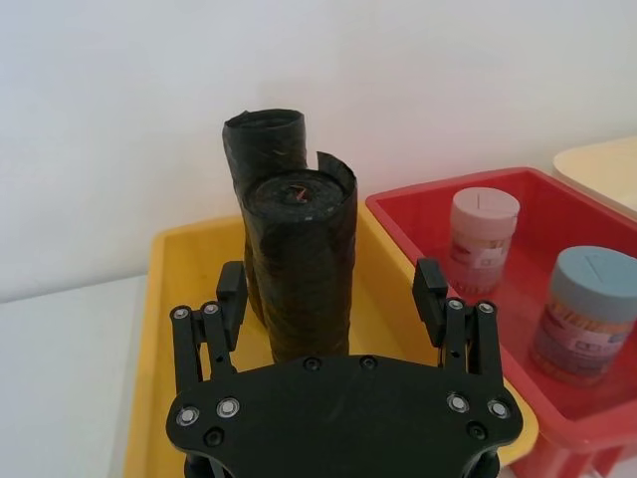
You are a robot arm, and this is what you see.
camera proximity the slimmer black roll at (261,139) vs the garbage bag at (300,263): the garbage bag
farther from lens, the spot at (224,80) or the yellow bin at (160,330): the spot at (224,80)
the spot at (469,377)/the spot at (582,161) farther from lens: the spot at (582,161)
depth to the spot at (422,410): 10.2 cm
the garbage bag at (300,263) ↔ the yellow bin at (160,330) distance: 14.4 cm
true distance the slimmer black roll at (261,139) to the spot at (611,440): 22.2 cm
